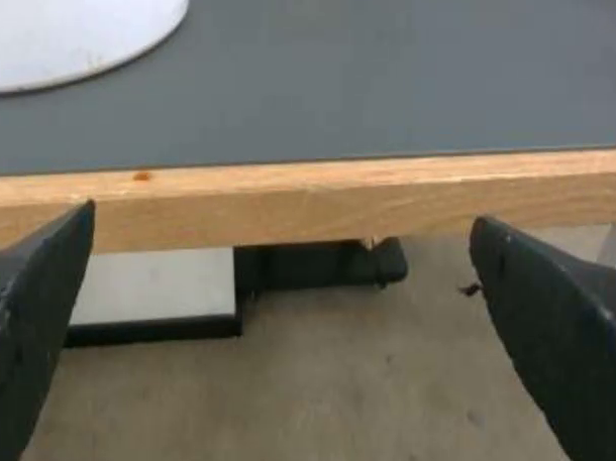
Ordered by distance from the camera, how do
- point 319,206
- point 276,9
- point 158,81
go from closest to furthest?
point 319,206
point 158,81
point 276,9

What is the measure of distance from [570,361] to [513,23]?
284mm

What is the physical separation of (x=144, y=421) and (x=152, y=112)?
87.7 centimetres

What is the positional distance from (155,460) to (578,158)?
2.964 ft

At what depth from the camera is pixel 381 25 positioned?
0.330 m

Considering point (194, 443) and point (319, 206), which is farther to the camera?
point (194, 443)

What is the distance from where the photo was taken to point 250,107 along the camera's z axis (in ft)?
0.825

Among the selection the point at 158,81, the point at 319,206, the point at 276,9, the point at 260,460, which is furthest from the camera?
the point at 260,460

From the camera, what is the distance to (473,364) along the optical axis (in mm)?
1166

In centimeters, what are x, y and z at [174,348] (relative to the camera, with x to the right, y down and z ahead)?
(-31.8, 20.9, 113.0)

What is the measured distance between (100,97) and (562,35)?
0.284 meters

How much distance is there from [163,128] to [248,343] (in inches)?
37.66

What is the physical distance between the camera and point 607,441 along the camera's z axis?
0.300ft

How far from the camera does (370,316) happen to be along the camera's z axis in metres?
1.247

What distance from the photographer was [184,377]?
107.8 centimetres

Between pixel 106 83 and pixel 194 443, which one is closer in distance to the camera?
pixel 106 83

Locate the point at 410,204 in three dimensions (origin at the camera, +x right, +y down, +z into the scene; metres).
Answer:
(0.045, -0.009, 0.233)

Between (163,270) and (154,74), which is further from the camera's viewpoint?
(163,270)

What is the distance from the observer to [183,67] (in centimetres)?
27.6

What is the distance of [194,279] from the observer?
1103mm

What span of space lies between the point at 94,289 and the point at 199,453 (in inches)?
14.64

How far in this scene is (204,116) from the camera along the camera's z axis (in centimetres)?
24.3

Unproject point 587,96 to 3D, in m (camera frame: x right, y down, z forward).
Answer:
(0.146, -0.053, 0.281)
